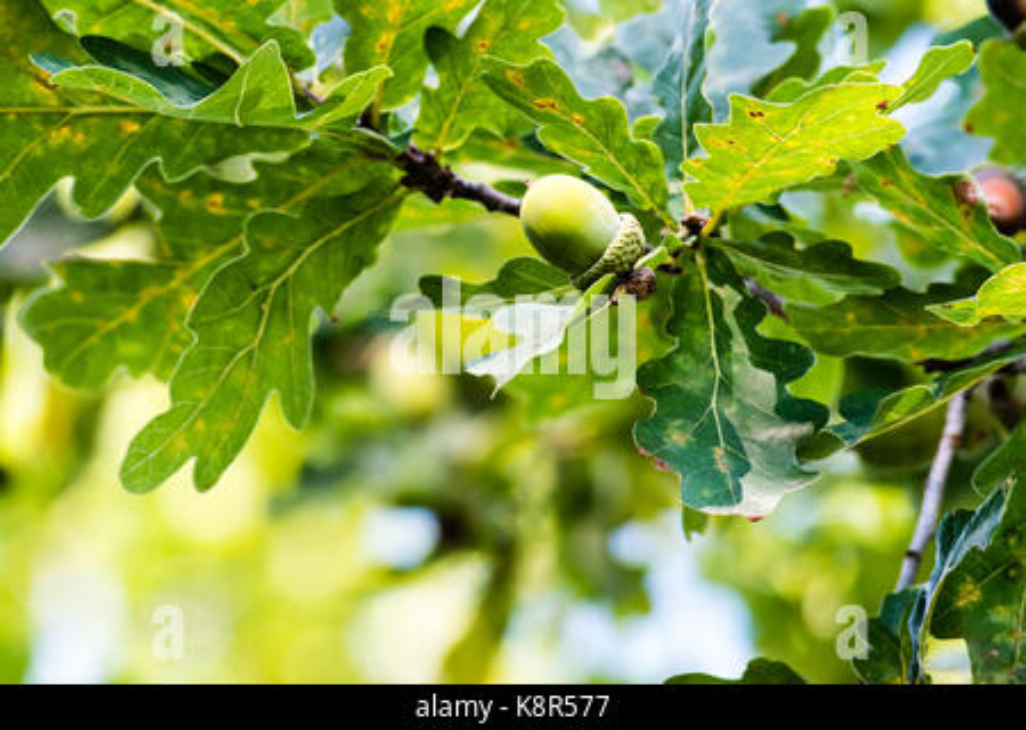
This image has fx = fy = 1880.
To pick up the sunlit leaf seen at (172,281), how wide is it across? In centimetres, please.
3.8
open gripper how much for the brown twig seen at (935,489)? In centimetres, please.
0.4
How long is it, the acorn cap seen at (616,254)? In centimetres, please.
1.6
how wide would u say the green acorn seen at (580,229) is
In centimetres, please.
1.6
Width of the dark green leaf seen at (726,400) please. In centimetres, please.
3.7
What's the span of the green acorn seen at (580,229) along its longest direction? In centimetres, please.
2.4
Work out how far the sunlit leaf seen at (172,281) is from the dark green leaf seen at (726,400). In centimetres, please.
13.3
